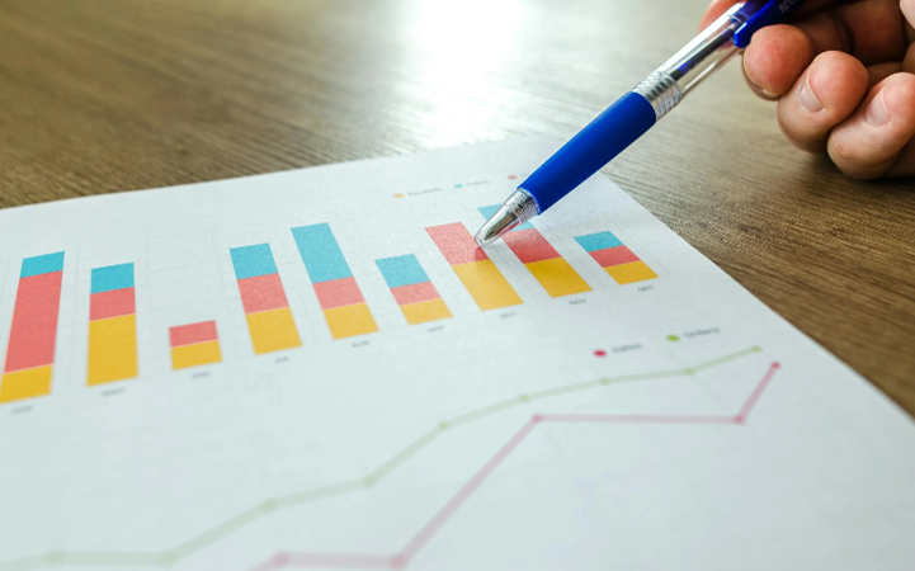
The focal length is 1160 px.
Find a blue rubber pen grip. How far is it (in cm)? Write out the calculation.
Pixel: (590, 150)
Edges: (533, 197), (650, 103)
Apparent span = sqrt((650 - 533)^2 + (197 - 103)^2) = 150 px
Physical span ≈ 3.6 cm
Depth = focal length * physical span / apparent span = 1160 * 3.6 / 150 = 27.8 cm
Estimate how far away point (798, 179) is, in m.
0.307
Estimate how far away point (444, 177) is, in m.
0.307
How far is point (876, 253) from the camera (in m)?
0.267
